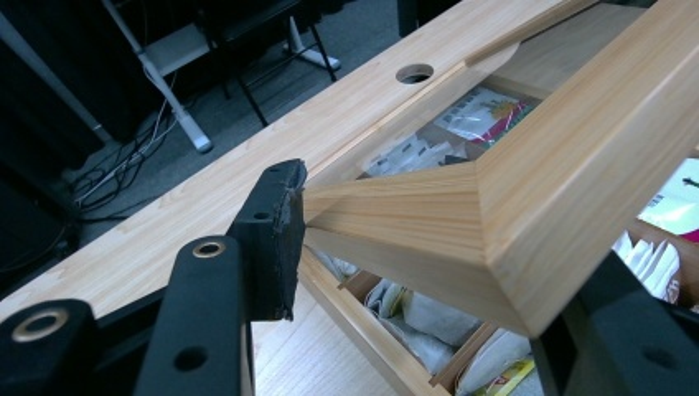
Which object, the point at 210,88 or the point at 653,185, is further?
the point at 210,88

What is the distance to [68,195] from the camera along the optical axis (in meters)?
1.535

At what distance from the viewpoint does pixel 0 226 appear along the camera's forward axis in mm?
1128

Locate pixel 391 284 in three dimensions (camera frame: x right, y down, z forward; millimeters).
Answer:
(24, 49, 203)

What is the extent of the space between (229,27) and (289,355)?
1547 mm

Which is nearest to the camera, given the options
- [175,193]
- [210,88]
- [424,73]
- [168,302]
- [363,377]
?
[168,302]

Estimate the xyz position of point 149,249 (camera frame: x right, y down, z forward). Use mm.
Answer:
(-207, 53, 367)

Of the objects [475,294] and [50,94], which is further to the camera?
[50,94]

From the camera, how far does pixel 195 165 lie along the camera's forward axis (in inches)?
63.64

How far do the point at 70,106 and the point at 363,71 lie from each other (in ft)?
6.218

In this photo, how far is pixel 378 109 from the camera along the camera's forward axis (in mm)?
440

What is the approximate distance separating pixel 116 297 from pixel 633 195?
0.395 meters

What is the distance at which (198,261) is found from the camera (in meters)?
0.072

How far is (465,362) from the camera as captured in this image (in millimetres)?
172

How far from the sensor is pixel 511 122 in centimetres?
27.2

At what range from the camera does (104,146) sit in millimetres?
1911

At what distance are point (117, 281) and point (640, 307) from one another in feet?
1.327
